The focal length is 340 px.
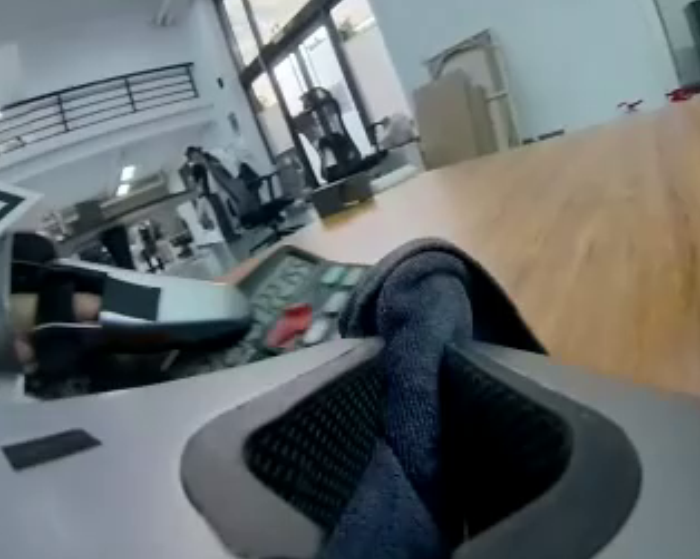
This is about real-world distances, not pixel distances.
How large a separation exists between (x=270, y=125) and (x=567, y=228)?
5.83 meters

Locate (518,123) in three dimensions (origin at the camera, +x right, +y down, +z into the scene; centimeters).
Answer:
(134.4, -121.5, 227.2)

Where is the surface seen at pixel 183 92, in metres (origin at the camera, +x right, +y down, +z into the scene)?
(-3.350, -3.344, 5.653)

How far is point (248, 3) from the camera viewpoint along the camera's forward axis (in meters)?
4.20

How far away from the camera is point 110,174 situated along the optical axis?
5.36 metres

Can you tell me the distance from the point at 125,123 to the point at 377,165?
5.04 metres

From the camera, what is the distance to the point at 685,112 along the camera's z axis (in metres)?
0.36

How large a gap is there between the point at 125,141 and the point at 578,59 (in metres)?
6.62

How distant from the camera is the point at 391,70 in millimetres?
3222

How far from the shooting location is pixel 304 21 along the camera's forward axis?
3.61m

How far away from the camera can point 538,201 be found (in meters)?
0.37

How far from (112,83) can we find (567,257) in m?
7.23

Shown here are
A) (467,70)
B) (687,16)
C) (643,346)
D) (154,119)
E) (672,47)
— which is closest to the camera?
(643,346)

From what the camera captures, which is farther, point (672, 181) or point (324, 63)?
point (324, 63)

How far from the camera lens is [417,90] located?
273.3cm

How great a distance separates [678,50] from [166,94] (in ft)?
24.29

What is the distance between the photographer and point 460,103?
242.2 centimetres

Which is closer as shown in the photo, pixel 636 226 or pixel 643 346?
pixel 643 346

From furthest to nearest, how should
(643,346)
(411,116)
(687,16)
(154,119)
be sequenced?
1. (154,119)
2. (411,116)
3. (687,16)
4. (643,346)

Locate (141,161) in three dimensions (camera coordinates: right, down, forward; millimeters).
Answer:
(-3873, -1906, 5603)

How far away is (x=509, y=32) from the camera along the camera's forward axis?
6.392 feet

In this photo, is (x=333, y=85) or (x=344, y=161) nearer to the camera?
(x=344, y=161)

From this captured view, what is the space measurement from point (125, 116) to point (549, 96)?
6.46m
